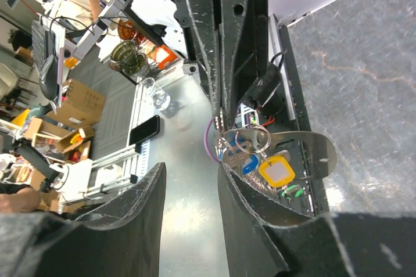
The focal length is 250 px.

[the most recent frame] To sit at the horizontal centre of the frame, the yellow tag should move left.
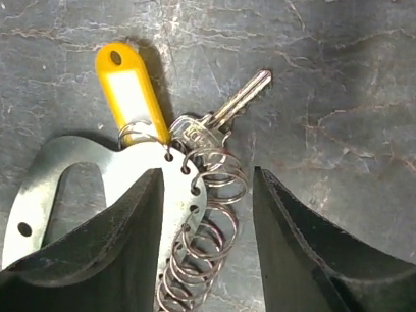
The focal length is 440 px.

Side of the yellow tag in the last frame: left.
